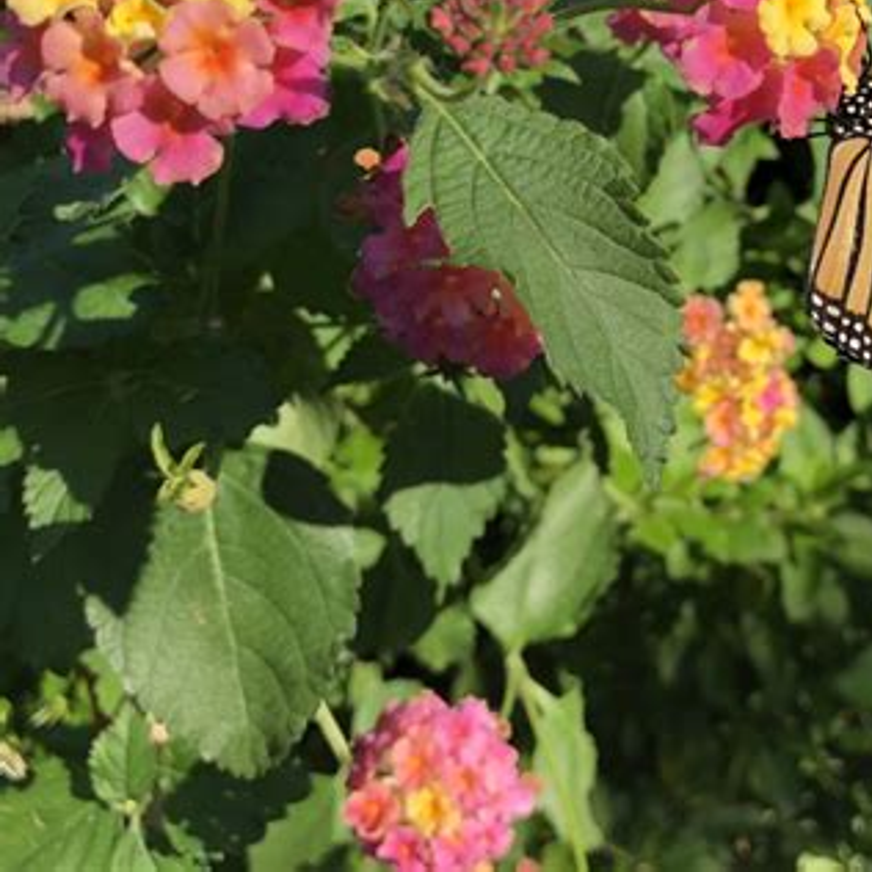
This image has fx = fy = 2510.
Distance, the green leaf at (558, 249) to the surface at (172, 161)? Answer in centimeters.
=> Approximately 4.8 centimeters.
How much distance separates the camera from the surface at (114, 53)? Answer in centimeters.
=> The camera is 29.7 centimeters from the surface at (114, 53).
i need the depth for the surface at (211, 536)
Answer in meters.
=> Approximately 0.373 meters.
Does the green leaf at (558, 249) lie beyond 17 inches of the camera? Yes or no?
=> no
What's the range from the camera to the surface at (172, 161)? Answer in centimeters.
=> Somewhere near 30.2 centimeters.
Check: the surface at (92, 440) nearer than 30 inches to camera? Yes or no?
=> yes
